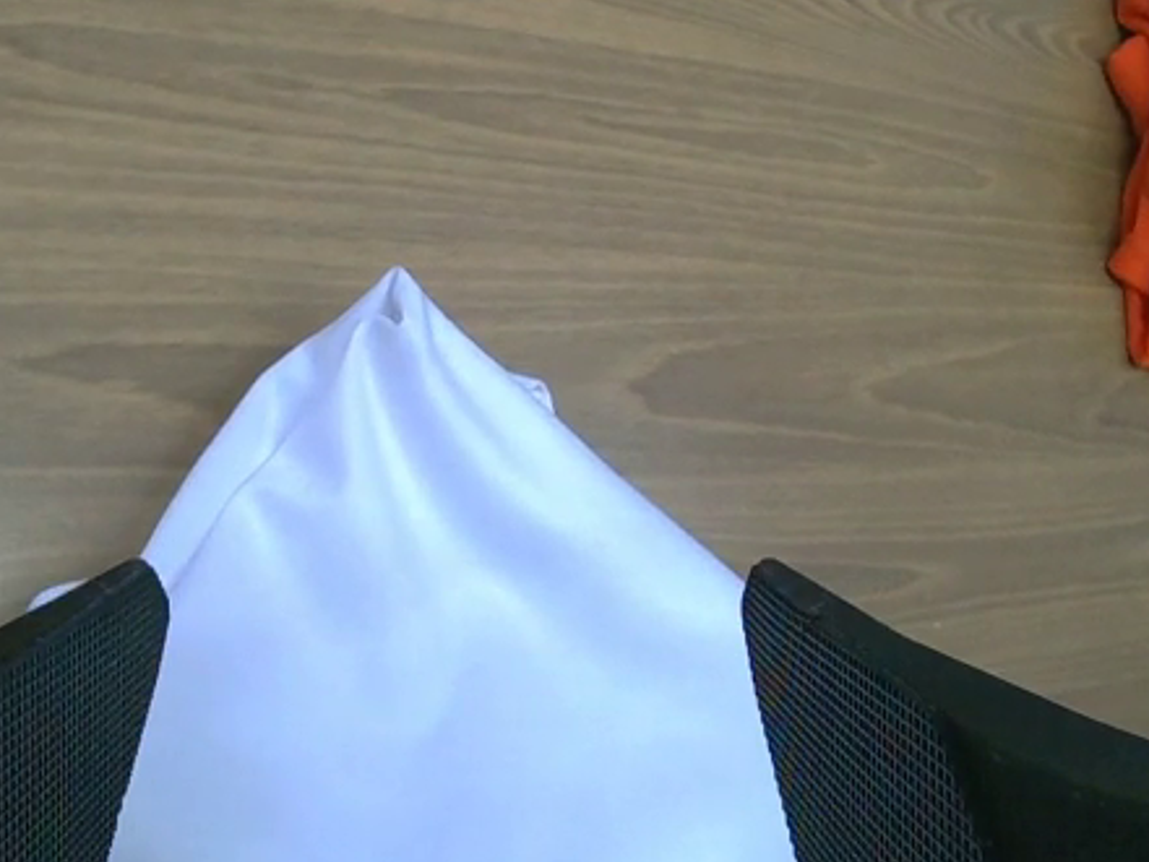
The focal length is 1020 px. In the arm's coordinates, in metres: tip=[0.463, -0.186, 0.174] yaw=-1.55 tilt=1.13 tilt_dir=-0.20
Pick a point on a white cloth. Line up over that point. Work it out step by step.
White cloth: pixel (452, 821)
Spot straight below the gripper: (269, 624)
Offset right in the picture ≈ 0.051 m
Offset up in the picture ≈ -0.050 m
Picture right, in the arm's axes = (cos(yaw), sin(yaw)) = (cos(-1.55), sin(-1.55)) = (0.021, -1.000)
Picture up, in the arm's axes = (-sin(yaw), cos(yaw)) = (1.000, 0.021)
Move = offset right · picture right + offset up · picture up = 0.051 · (0.021, -1.000) + (-0.050) · (1.000, 0.021) = (-0.049, -0.052) m
New position = tip + move = (0.463, -0.186) + (-0.049, -0.052) = (0.414, -0.238) m
Distance to move = √((-0.049)² + (-0.052)²) = 0.071 m
Lined up already (within 0.02 m)? 0.071 ≥ 0.02, so no
